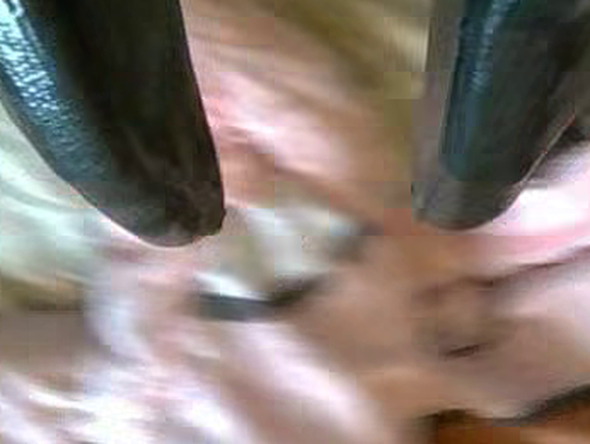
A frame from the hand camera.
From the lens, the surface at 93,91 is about 0.063 meters away.
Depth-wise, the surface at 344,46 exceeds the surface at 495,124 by 0.176 meters.
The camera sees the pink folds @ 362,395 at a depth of 0.249 meters.
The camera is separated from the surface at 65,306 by 0.318 meters.
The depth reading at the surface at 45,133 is 0.066 meters.
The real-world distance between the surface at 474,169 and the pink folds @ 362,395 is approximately 0.192 meters.
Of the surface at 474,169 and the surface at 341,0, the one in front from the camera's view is the surface at 474,169.
